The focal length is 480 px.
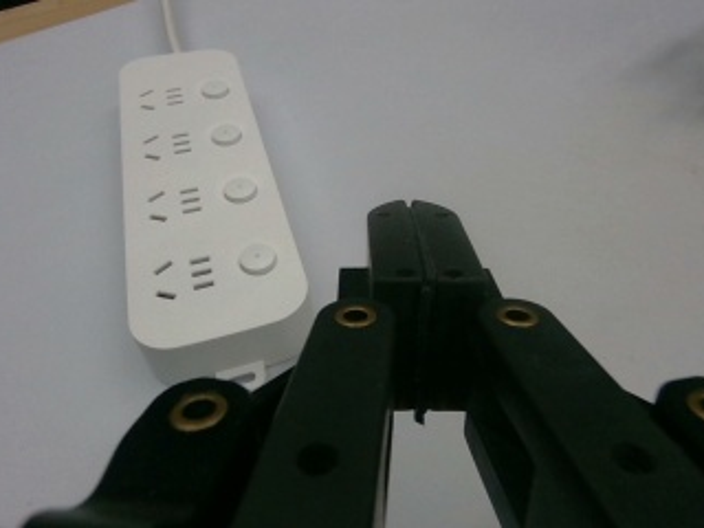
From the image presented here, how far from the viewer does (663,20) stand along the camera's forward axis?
1.344 ft

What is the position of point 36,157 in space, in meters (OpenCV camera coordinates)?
(-0.179, -0.061, 0.279)

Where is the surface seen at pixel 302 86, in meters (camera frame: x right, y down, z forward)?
(-0.034, -0.123, 0.333)

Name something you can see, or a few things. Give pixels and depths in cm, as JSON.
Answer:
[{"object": "white power strip", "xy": [205, 199], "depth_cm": 21.7}]

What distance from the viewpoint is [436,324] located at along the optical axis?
0.084m

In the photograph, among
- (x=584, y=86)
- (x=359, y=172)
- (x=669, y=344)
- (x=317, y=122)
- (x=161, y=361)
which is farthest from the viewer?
(x=584, y=86)

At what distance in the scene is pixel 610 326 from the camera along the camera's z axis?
21.5cm

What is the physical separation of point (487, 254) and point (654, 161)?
5.58 inches

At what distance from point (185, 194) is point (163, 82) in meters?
0.095

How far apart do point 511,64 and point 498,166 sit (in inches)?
4.85

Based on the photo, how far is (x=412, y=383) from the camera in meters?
0.087

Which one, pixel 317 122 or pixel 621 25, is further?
pixel 621 25

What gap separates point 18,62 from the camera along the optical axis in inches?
13.36

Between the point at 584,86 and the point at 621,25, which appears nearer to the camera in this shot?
the point at 584,86

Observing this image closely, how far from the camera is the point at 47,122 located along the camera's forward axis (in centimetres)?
29.9

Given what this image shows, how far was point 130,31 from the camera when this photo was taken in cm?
37.0

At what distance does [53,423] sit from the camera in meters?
0.186

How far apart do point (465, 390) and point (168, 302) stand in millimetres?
133
